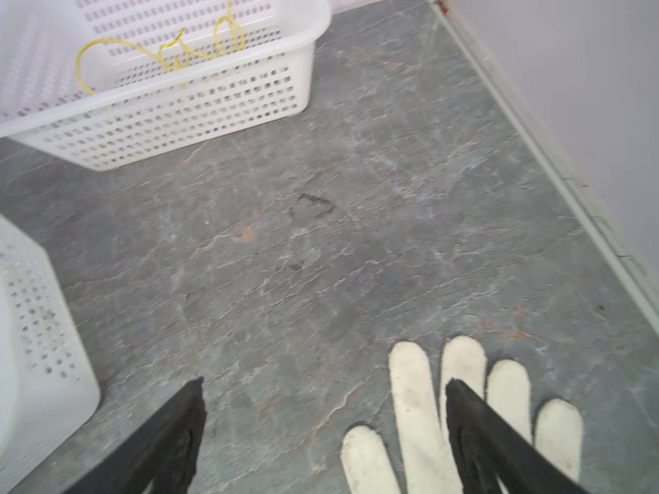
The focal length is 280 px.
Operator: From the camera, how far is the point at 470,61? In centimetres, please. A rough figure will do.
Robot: 34 centimetres from the camera.
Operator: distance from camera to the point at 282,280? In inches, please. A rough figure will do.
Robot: Somewhere near 10 inches.
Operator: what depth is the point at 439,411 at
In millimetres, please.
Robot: Maybe 213 millimetres.
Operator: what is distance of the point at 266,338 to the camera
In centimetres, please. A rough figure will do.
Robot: About 25 centimetres.
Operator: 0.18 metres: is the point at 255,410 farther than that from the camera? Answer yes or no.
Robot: Yes.
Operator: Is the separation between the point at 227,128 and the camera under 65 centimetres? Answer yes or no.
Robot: Yes.
